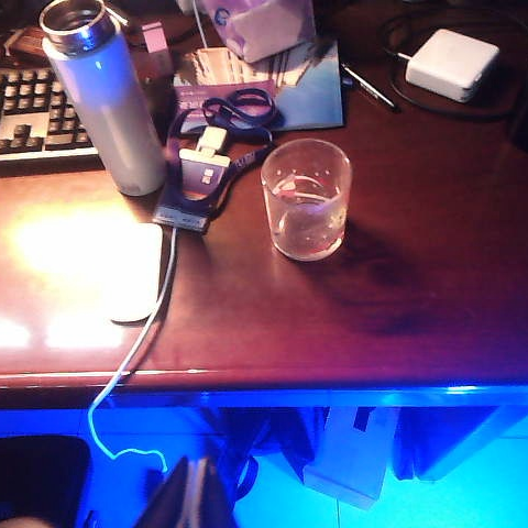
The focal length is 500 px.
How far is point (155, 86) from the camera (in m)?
0.63
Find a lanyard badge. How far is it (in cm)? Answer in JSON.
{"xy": [202, 175], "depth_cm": 55.9}
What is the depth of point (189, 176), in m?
0.56
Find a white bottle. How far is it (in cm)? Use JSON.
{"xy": [85, 46], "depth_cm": 41.5}
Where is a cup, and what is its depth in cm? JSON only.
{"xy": [307, 173], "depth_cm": 47.4}
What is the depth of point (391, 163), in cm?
54.8
